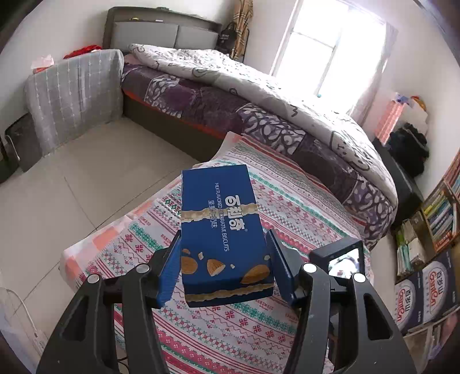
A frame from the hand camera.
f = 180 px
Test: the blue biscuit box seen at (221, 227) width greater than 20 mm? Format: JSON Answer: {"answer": true}
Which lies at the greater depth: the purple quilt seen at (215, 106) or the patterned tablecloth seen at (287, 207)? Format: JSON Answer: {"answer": "purple quilt"}
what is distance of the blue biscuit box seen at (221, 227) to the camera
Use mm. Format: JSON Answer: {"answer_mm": 116}
